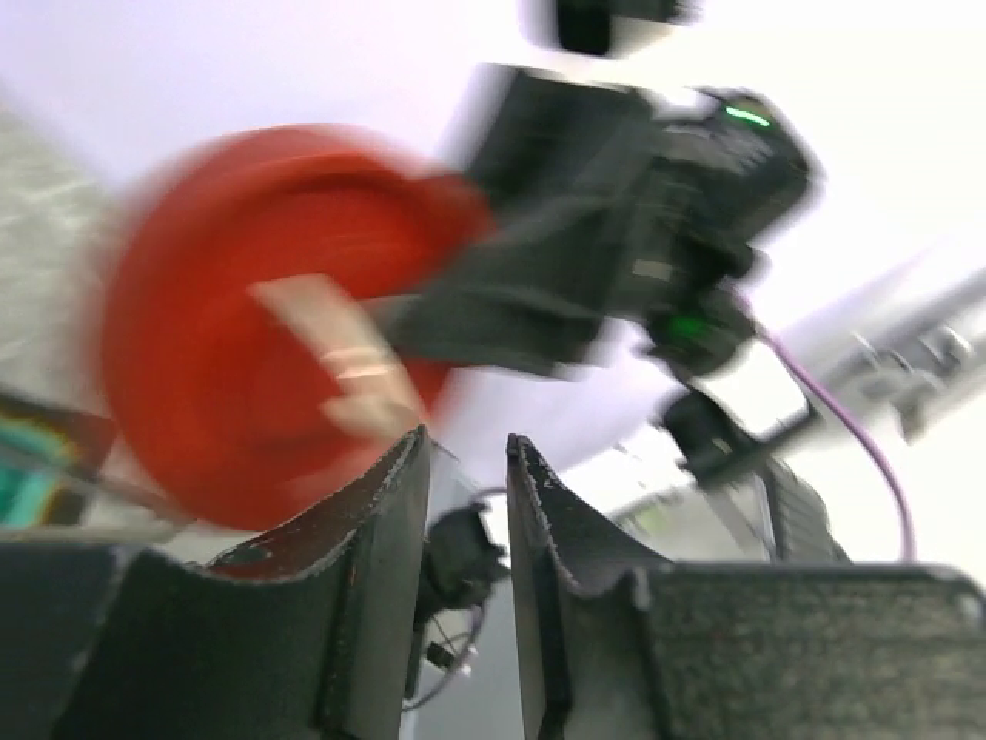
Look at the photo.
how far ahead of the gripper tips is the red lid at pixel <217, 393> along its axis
10 millimetres

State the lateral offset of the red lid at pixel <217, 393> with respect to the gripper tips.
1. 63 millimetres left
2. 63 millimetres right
1

